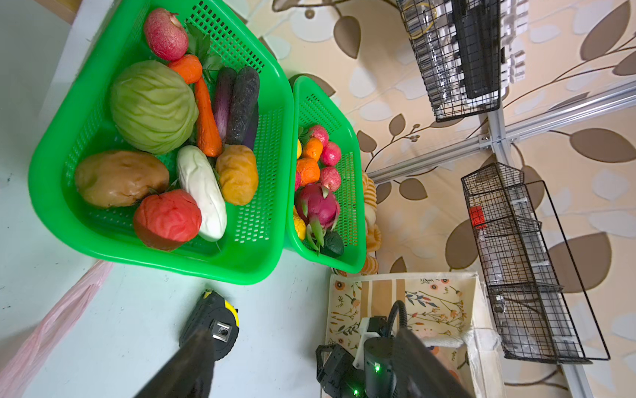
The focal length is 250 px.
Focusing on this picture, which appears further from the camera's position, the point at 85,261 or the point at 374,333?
the point at 374,333

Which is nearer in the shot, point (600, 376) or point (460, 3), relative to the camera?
point (460, 3)

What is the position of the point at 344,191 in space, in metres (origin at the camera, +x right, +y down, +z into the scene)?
(0.068, -0.018, 0.653)

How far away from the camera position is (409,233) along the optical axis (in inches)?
31.71

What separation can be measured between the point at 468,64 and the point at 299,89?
0.289 metres

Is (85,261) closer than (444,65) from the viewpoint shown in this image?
Yes

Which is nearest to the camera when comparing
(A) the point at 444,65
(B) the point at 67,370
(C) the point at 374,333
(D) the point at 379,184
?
(B) the point at 67,370

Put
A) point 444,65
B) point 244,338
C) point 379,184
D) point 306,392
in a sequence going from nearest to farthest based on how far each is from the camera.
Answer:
point 444,65 < point 244,338 < point 306,392 < point 379,184

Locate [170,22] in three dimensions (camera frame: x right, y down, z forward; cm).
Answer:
(-19.9, -22.2, 32.7)

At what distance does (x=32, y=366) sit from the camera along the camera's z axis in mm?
207

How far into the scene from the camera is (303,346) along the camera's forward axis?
19.21 inches

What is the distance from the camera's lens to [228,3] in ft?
1.387

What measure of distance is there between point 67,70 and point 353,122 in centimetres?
58.9

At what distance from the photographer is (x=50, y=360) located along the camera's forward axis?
21.7cm

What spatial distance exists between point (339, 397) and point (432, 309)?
0.702ft

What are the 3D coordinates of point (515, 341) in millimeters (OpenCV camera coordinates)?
(360, 244, 474)

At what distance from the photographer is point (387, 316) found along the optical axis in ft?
1.611

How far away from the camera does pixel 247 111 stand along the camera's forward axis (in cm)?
40.3

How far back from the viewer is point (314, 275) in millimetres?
564

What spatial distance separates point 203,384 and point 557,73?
2.585 feet

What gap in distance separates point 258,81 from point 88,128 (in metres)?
0.264

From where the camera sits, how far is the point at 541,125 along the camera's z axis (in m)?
0.665

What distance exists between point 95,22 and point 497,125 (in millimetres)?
800
